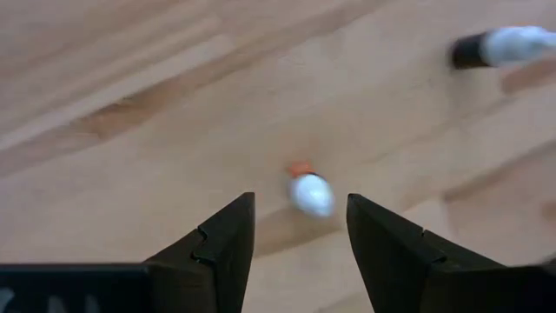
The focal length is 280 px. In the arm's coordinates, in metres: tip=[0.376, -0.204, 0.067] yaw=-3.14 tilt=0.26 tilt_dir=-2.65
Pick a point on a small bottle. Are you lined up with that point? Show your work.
Small bottle: pixel (500, 47)
Going straight down, the gripper lands at: (274, 168)
Gap right in the image ≈ 0.103 m
Gap up in the image ≈ 0.065 m
Image right, in the arm's axes = (cos(yaw), sin(yaw)) = (cos(-3.14), sin(-3.14)) = (-1.000, -0.002)
Image up, in the arm's axes = (-sin(yaw), cos(yaw)) = (0.002, -1.000)
Move = gap right × image right + gap up × image up = 0.103 × (-1.000, -0.002) + 0.065 × (0.002, -1.000) = (-0.103, -0.065) m
Goal = tip + move = (0.376, -0.204) + (-0.103, -0.065) = (0.273, -0.269) m
Length of the move = √((-0.103)² + (-0.065)²) = 0.122 m
Lined up (within 0.02 m)? 0.122 ≥ 0.02, so no
